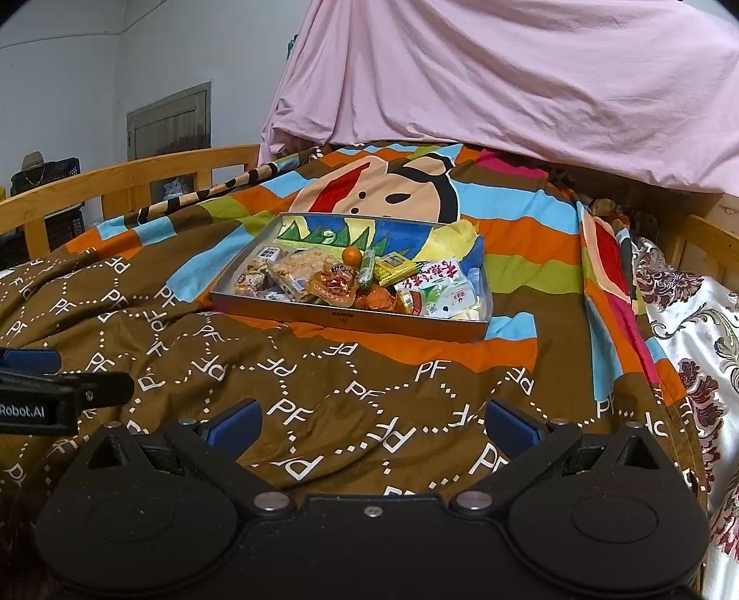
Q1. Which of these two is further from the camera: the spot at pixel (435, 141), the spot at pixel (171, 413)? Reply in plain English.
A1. Of the spot at pixel (435, 141) and the spot at pixel (171, 413), the more remote from the camera is the spot at pixel (435, 141).

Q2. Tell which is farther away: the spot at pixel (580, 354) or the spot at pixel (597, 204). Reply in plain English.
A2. Of the spot at pixel (580, 354) and the spot at pixel (597, 204), the one farther from the camera is the spot at pixel (597, 204).

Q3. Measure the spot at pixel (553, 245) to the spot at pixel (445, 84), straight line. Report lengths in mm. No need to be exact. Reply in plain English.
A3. The distance separating the spot at pixel (553, 245) and the spot at pixel (445, 84) is roughly 519 millimetres.

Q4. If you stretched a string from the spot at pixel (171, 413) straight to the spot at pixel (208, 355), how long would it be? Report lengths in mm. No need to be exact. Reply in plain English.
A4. A straight line from the spot at pixel (171, 413) to the spot at pixel (208, 355) would be 74 millimetres long.

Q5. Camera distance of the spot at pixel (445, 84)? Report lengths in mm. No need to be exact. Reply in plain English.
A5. The spot at pixel (445, 84) lies at roughly 709 millimetres from the camera.

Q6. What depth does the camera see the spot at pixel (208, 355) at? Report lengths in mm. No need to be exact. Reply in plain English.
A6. Looking through the camera, the spot at pixel (208, 355) is about 299 millimetres away.

